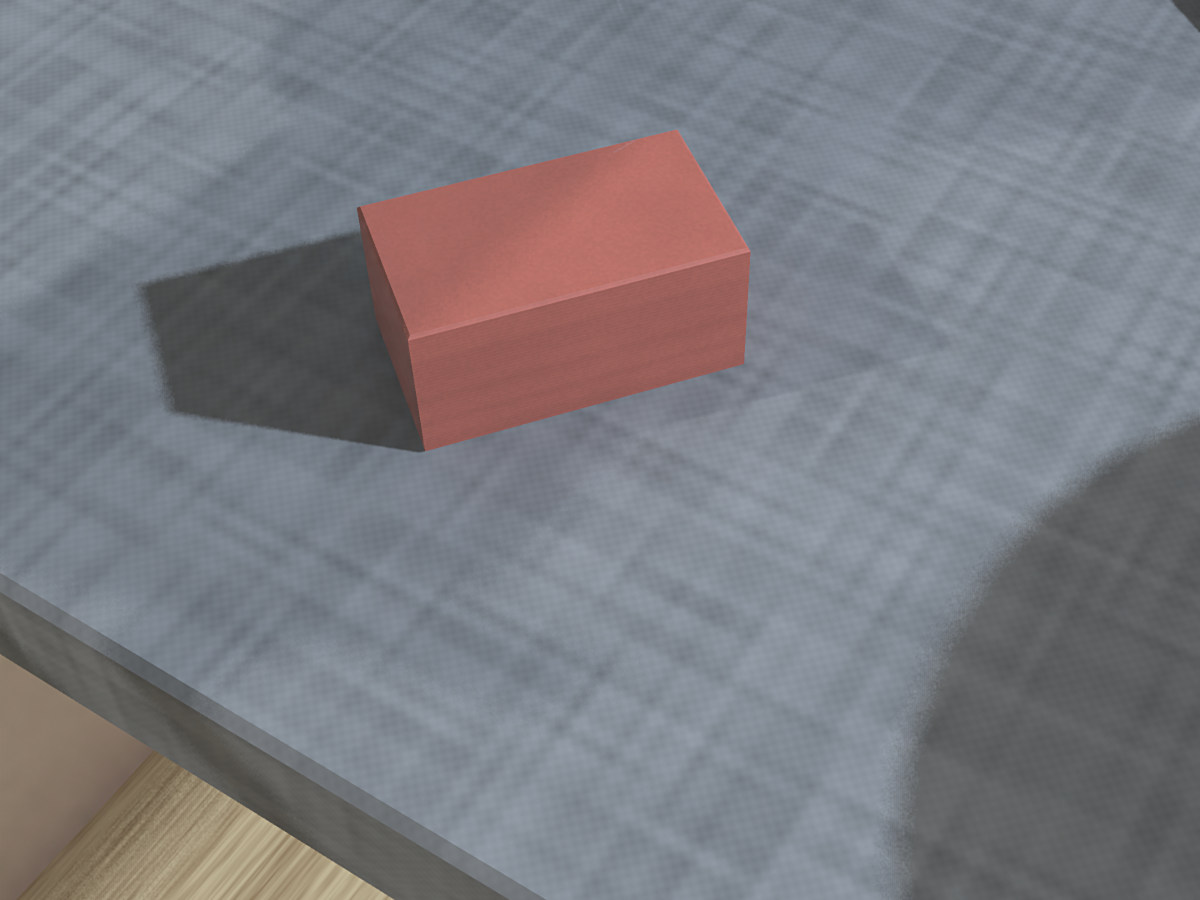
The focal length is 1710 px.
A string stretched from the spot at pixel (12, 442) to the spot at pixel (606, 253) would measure 11 centimetres.
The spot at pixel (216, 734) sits 26 centimetres from the camera.
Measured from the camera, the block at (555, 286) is 27 centimetres away.
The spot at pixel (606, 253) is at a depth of 28 centimetres.
